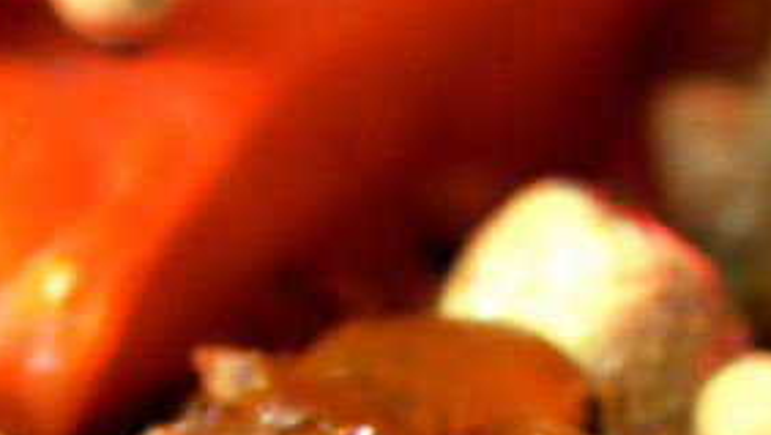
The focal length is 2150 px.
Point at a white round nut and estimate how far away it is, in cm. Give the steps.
Location: (602, 305)
Edges: (488, 220), (704, 378)
Size in pixels = sqrt((704 - 488)^2 + (378 - 220)^2) = 268 px
Real size ≈ 1.5 cm
Distance from the camera = focal length * real size / size in pixels = 2150 * 1.5 / 268 = 12.0 cm
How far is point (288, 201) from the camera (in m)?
0.126
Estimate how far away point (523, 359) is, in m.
0.113
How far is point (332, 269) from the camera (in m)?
0.134
